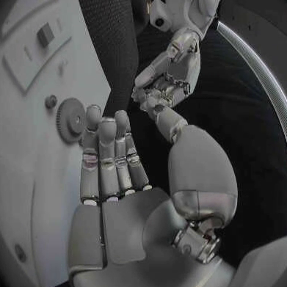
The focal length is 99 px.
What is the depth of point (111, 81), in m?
0.278
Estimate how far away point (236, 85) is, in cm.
86.0
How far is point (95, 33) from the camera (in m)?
0.170
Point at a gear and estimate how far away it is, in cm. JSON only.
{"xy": [69, 118], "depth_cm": 12.0}
